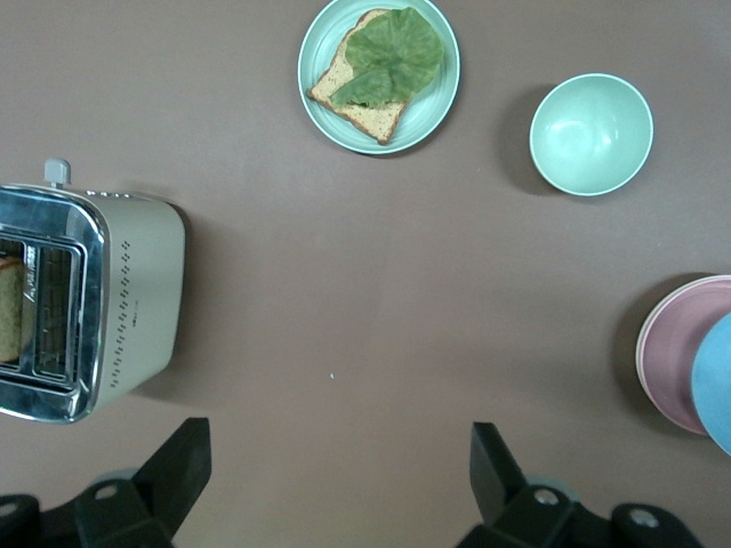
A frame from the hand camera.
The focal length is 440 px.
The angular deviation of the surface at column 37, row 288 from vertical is 74°.
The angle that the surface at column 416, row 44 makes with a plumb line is 89°.
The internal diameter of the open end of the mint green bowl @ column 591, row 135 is 125mm.
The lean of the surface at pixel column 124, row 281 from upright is 2°.
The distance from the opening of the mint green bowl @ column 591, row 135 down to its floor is 33mm.
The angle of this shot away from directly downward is 9°.
